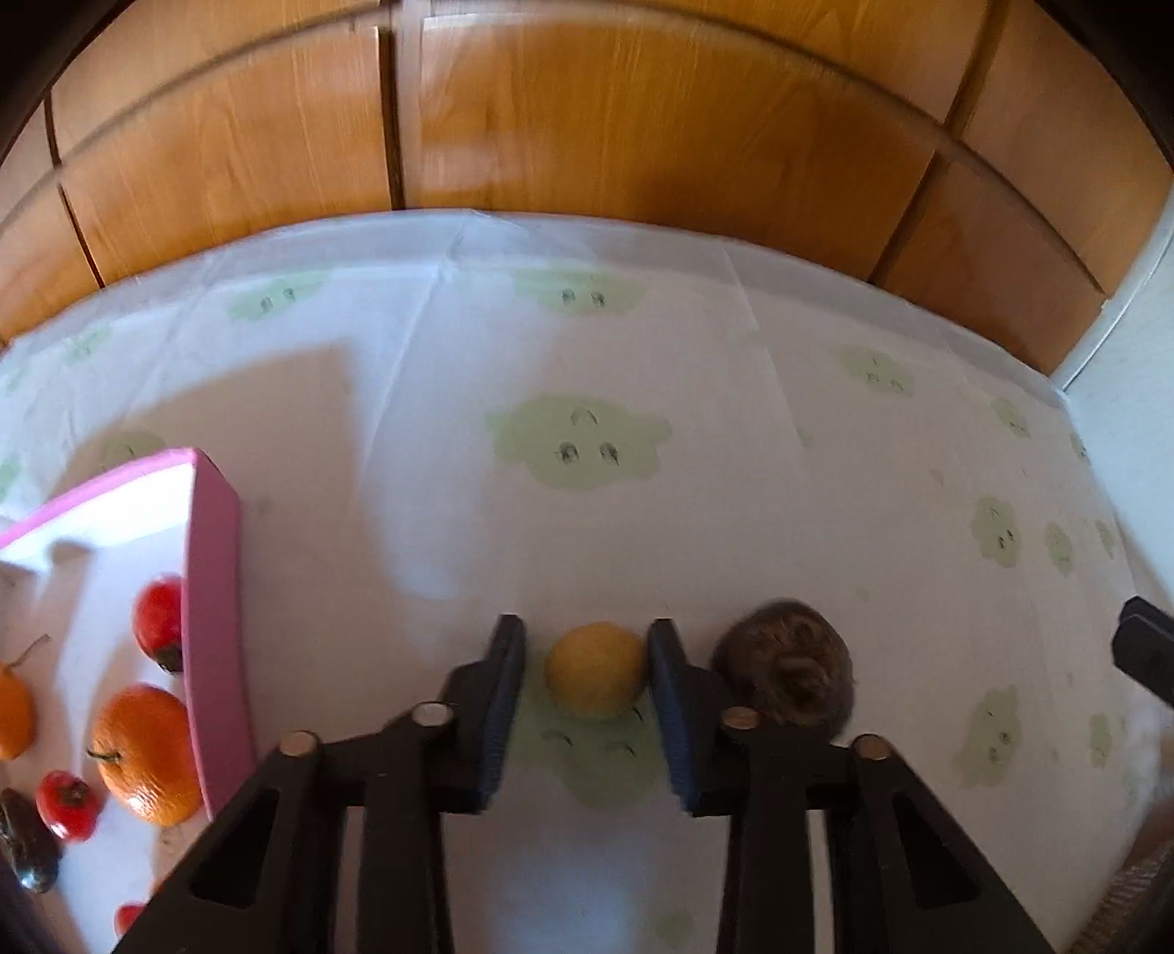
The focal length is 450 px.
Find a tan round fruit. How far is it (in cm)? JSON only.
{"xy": [596, 667], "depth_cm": 10.3}
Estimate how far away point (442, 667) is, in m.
0.12
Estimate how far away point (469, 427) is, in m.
0.16
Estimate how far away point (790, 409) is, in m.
0.19
